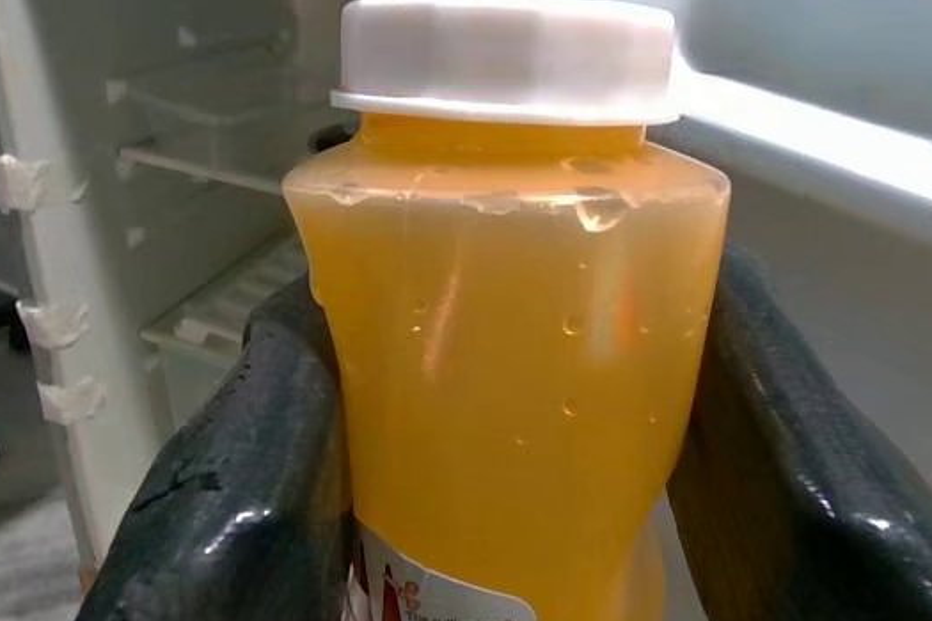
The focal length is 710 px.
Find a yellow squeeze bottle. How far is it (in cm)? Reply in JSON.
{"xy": [517, 254], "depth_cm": 5.9}
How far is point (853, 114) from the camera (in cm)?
20.0
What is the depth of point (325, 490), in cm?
6.2
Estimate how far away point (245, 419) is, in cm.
6.1
